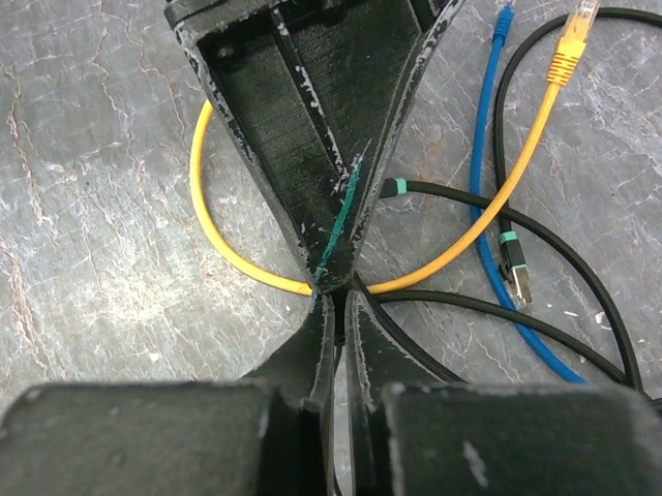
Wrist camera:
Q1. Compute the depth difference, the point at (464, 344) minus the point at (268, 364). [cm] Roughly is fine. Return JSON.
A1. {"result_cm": 16}

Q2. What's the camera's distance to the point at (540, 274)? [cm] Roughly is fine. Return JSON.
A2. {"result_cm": 26}

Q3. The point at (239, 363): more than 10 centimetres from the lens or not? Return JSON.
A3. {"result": true}

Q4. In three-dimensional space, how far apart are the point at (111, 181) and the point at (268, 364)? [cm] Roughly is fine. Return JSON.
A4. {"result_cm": 22}

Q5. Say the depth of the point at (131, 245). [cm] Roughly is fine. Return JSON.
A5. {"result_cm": 25}

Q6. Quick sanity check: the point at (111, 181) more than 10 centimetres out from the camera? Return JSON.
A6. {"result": true}

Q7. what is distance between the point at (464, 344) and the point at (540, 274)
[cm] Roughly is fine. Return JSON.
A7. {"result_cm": 6}

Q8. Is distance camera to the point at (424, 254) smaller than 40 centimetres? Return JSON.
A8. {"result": true}

